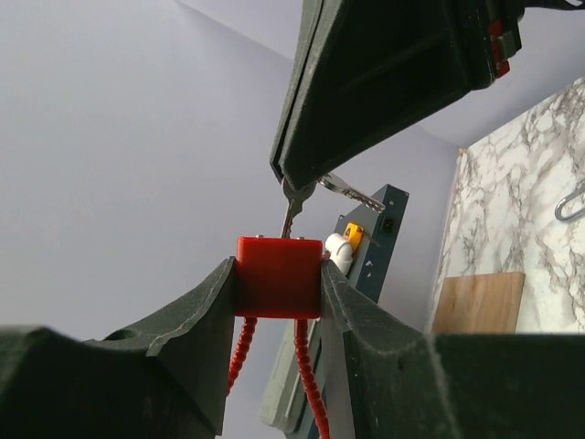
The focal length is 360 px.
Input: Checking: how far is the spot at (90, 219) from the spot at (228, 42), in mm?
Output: My estimate is 571 millimetres.
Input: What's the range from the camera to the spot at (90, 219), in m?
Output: Roughly 0.72 metres.
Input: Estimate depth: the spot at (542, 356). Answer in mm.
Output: I'd estimate 32 millimetres.
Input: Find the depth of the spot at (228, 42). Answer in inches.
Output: It's roughly 37 inches from the lens.
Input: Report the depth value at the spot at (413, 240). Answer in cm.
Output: 96 centimetres.
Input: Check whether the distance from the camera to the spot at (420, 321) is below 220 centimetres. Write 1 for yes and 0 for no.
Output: 1
